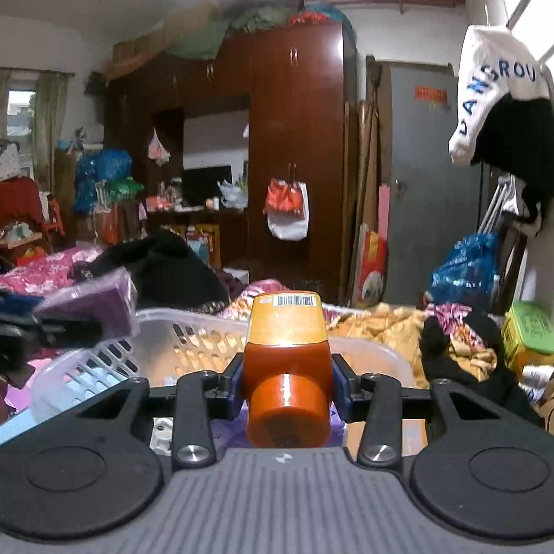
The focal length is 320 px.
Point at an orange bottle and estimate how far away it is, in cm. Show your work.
Pixel: (286, 358)
Opposite edges: (243, 369), (331, 369)
Size in pixels = 331 − 243 = 88 px
Physical size ≈ 3.3 cm
Depth = focal length × physical size ÷ size in pixels = 320 × 3.3 ÷ 88 = 12.0 cm
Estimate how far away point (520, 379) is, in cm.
77.0
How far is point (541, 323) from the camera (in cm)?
82.9
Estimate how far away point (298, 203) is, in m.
2.31
